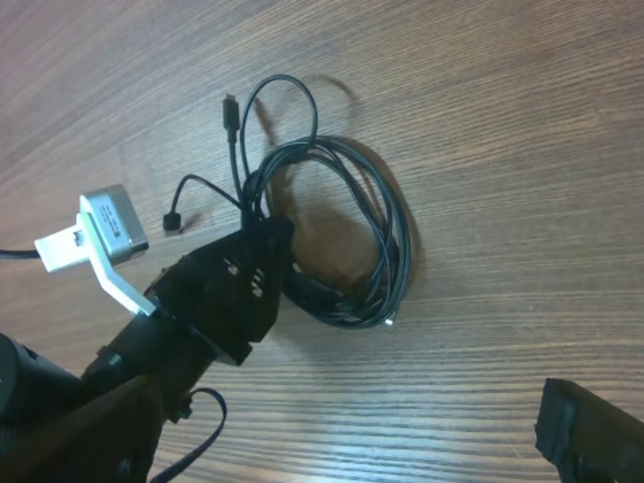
> How far away from the viewer does pixel x=215, y=81 sit?
1) 18.1 centimetres 2) 4.3 centimetres 3) 37.0 centimetres 4) 8.8 centimetres
3) 37.0 centimetres
> How much is the distance from pixel x=69, y=138 to pixel x=526, y=356?
1) 24.5 centimetres 2) 48.8 centimetres 3) 68.9 centimetres 4) 34.5 centimetres
2) 48.8 centimetres
> Estimate the camera's range to pixel x=171, y=99.
1) 9.8 centimetres 2) 25.0 centimetres 3) 39.8 centimetres 4) 15.6 centimetres
3) 39.8 centimetres
> Please estimate how far pixel x=391, y=376 lies from pixel x=171, y=99.
1) 17.4 centimetres 2) 30.2 centimetres 3) 52.7 centimetres
2) 30.2 centimetres
> What's the depth to pixel x=113, y=66?
1) 21.9 centimetres 2) 30.8 centimetres 3) 15.5 centimetres 4) 43.3 centimetres
4) 43.3 centimetres
